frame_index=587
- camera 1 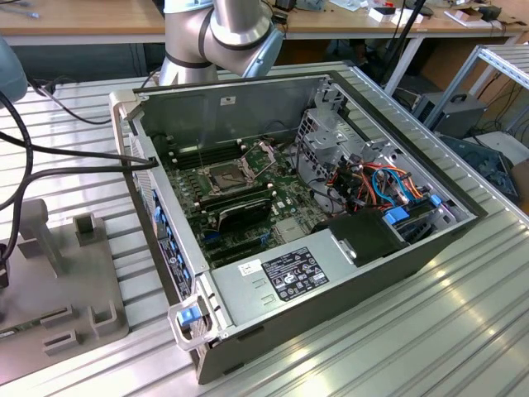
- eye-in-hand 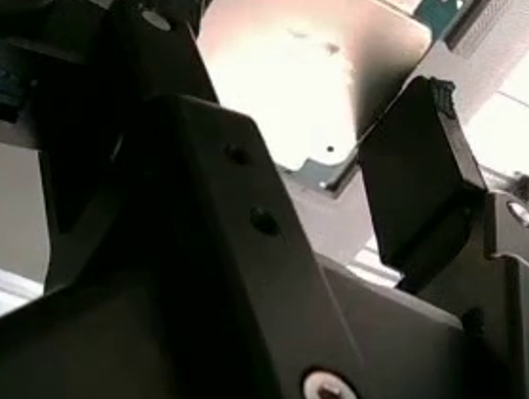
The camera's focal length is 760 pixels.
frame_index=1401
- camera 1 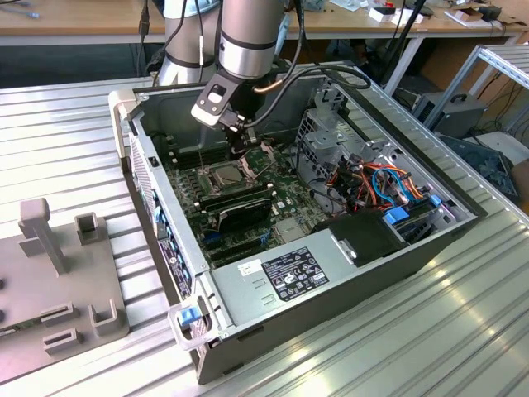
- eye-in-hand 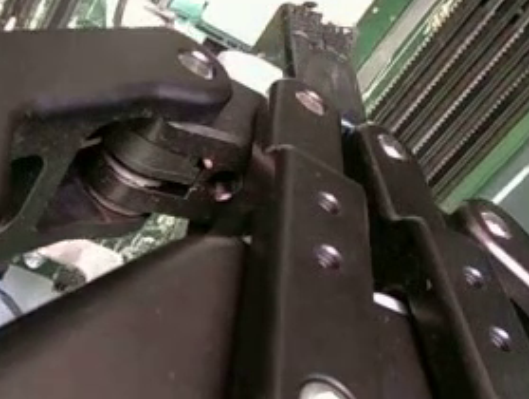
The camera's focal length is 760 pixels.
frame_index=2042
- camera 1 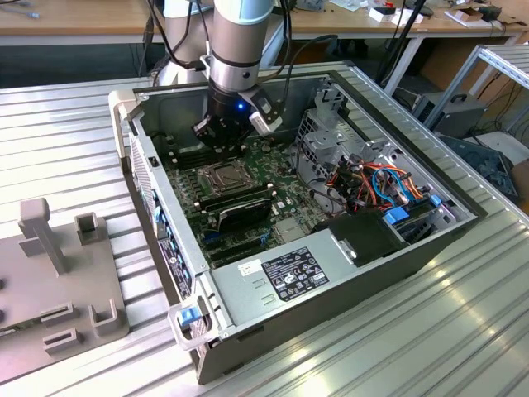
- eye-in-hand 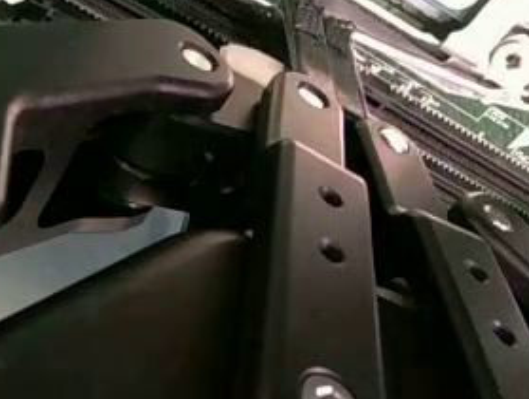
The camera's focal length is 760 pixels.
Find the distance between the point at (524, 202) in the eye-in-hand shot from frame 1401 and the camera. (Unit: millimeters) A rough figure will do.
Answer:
226
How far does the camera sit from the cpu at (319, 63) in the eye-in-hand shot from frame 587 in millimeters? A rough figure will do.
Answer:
149
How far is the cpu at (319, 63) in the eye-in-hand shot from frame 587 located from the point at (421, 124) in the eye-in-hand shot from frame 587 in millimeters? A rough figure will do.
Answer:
24
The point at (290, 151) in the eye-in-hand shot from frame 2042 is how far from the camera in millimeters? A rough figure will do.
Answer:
105
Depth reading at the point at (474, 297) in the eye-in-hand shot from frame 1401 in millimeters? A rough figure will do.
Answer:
98
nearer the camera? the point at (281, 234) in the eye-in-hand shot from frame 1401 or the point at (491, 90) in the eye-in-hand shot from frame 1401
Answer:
point at (281, 234) in the eye-in-hand shot from frame 1401
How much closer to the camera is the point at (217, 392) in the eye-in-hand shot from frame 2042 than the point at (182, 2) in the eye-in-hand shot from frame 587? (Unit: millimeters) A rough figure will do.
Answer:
51
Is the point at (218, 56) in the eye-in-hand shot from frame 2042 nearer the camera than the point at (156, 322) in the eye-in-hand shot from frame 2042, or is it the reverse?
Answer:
point at (156, 322) in the eye-in-hand shot from frame 2042
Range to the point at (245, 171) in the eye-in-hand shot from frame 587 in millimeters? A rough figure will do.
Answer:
91
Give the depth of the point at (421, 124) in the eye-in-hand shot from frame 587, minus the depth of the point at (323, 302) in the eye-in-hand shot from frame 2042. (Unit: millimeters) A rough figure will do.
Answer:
67
